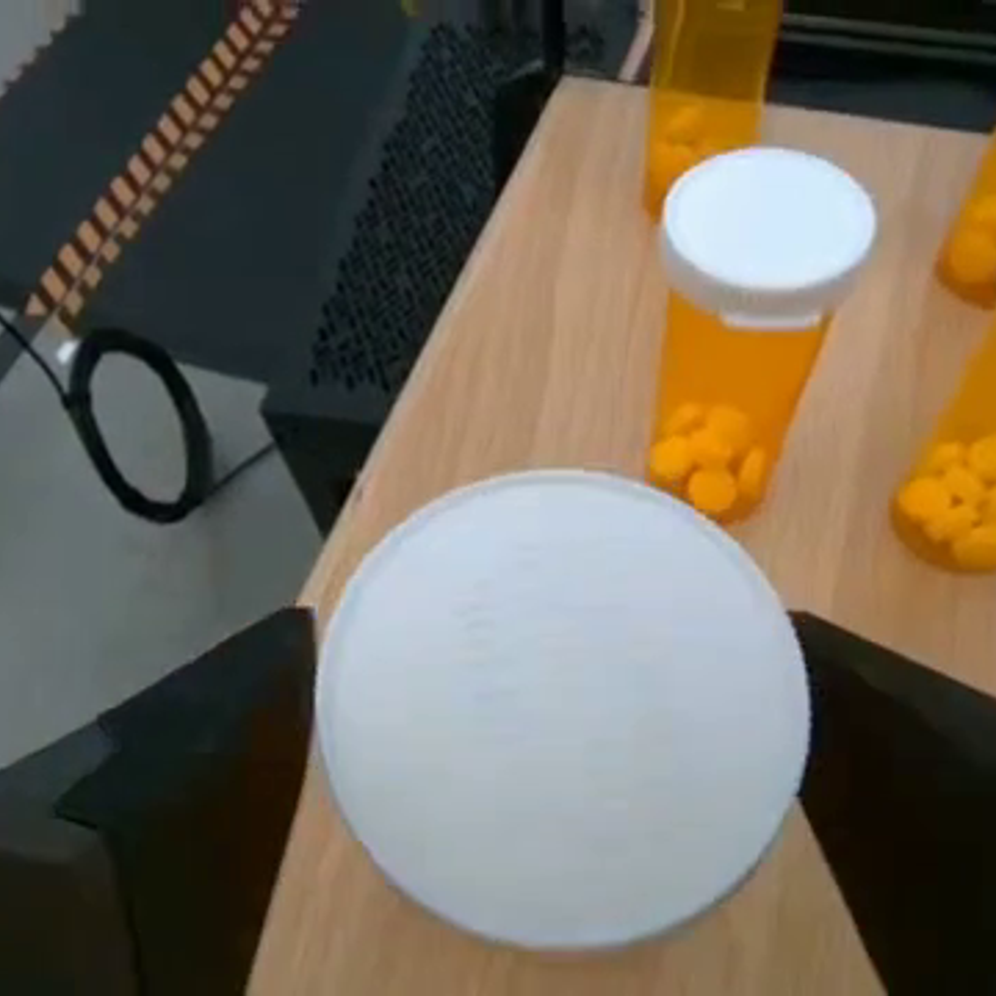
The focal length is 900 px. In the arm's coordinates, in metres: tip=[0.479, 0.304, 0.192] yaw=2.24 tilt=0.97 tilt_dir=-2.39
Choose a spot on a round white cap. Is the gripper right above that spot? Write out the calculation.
Round white cap: pixel (565, 676)
Going straight down, the gripper lands at: (541, 664)
Error right in the picture ≈ 0.002 m
Error up in the picture ≈ -0.013 m
Picture right, in the arm's axes = (cos(yaw), sin(yaw)) = (cos(2.24), sin(2.24)) = (-0.620, 0.784)
Picture up, in the arm's axes = (-sin(yaw), cos(yaw)) = (-0.784, -0.620)
Move = error right × picture right + error up × picture up = 0.002 × (-0.620, 0.784) + (-0.013) × (-0.784, -0.620) = (0.009, 0.010) m
New position = tip + move = (0.479, 0.304) + (0.009, 0.010) = (0.488, 0.314) m
Distance to move = √(0.009² + 0.010²) = 0.013 m
Lined up (within 0.02 m)? 0.013 < 0.02, so yes
